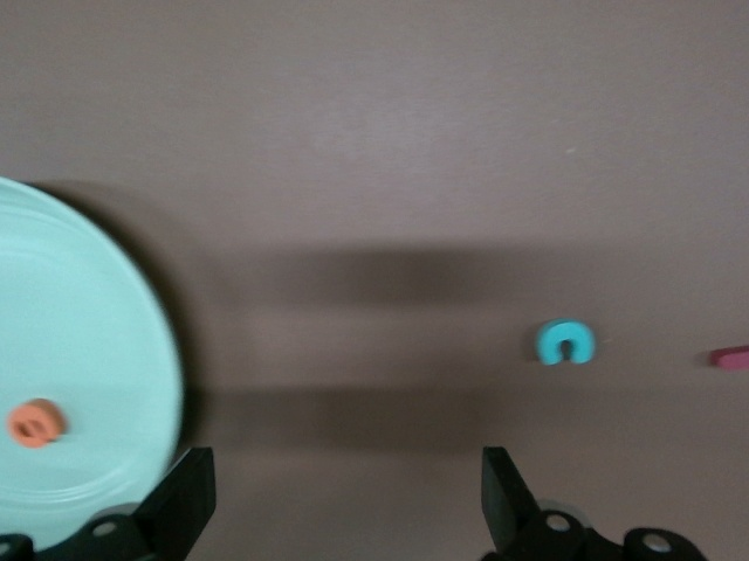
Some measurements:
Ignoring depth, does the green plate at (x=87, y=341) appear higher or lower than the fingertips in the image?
In the image, the green plate at (x=87, y=341) appears higher than the fingertips.
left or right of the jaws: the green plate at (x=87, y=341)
The green plate at (x=87, y=341)? left.
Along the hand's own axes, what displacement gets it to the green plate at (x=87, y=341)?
Move 141 mm to the left, 27 mm up and 72 mm forward.
